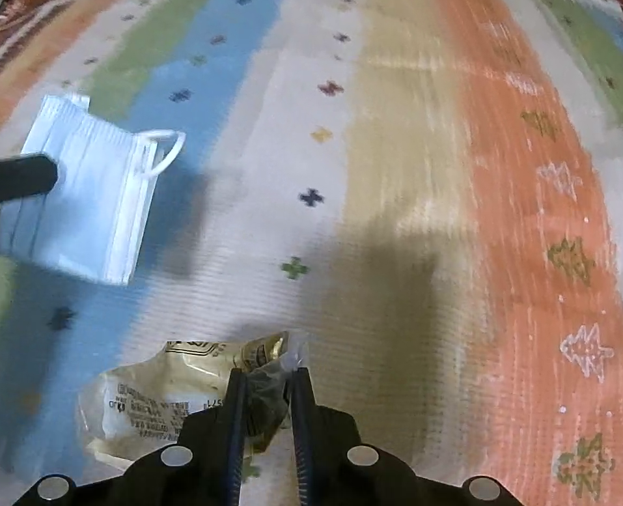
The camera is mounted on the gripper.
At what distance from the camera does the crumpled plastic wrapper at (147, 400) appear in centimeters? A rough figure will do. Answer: around 11 cm
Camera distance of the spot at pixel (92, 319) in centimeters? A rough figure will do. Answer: around 22 cm
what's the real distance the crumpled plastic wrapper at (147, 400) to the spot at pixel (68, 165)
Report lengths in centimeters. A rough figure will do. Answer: around 12 cm
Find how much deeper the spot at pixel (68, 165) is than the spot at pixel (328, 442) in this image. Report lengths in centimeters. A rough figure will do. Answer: around 8 cm
